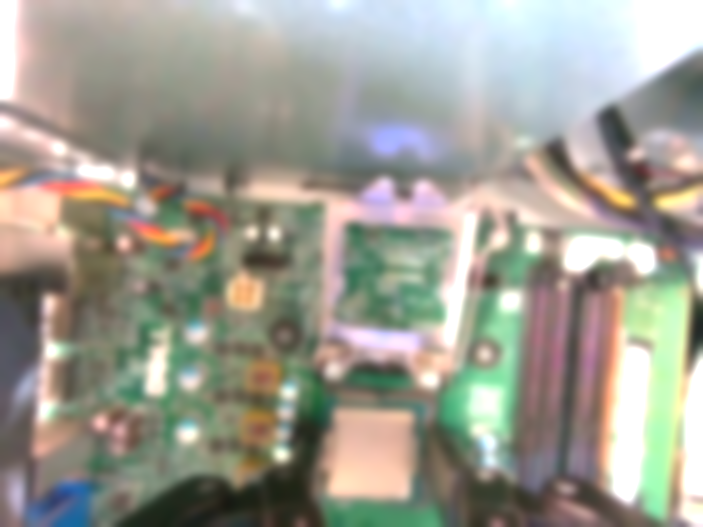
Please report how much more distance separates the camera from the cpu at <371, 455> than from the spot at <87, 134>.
1.2in
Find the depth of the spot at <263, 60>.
2.7in
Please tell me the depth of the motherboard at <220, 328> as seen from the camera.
6.5in
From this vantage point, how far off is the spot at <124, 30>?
2.5in
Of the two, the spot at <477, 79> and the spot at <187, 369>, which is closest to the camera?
The spot at <477, 79>
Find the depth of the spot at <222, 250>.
6.5in
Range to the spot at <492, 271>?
6.5in
